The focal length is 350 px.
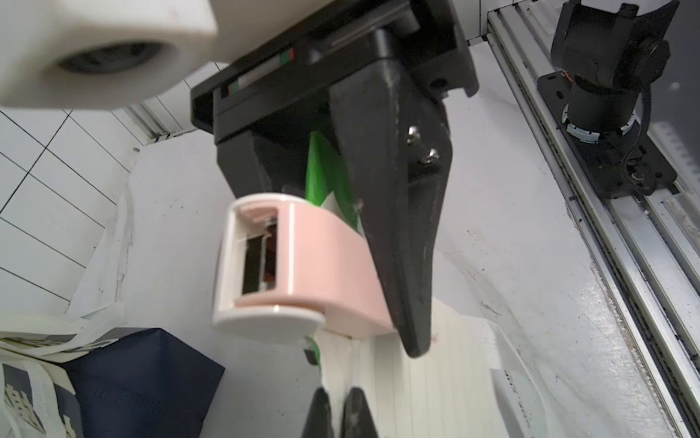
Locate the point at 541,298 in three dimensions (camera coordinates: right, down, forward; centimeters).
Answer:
(17.9, 6.9, 34.4)

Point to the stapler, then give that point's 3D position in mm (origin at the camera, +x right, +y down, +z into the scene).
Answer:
[293, 264], at (-13, 10, 84)

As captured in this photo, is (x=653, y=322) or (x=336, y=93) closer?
(x=336, y=93)

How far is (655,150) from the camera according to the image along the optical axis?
0.379 metres

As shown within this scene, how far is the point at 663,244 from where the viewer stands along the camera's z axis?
13.40 inches

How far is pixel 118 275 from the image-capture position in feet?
1.709

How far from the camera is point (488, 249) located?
0.383 m

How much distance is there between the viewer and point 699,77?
0.422 m

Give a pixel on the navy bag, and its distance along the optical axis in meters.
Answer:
[141,395], 0.291 meters

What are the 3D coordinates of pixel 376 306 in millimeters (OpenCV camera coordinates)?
(8, 24, 106)

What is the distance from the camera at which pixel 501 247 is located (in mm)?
380

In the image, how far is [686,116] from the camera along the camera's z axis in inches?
15.77

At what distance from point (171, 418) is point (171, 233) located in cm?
28.5

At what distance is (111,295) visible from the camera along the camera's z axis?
1.656 feet

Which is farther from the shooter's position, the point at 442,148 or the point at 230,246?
the point at 442,148

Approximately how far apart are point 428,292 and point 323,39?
0.283ft

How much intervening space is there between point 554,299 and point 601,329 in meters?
0.039

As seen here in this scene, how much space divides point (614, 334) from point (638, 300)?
0.039m

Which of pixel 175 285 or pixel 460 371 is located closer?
pixel 460 371

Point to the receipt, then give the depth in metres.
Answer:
(434,405), 0.139 metres
